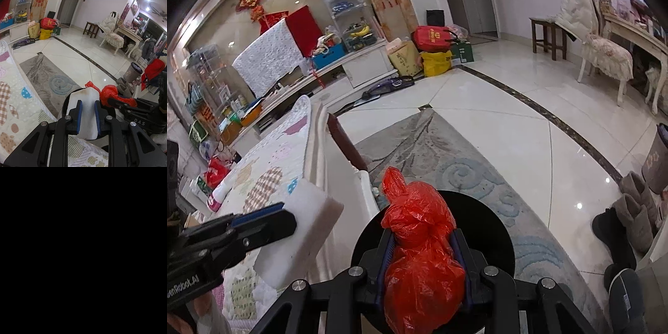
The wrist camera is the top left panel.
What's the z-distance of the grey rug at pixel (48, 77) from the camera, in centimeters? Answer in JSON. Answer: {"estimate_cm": 83.5}
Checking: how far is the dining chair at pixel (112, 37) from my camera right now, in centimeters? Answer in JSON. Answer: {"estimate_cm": 157.1}
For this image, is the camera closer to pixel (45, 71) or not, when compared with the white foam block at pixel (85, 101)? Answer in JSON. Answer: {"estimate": false}
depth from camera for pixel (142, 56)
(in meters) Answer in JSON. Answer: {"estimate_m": 1.968}
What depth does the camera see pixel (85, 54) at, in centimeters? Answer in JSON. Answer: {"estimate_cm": 141.3}
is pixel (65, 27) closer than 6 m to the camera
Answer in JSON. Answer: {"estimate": true}
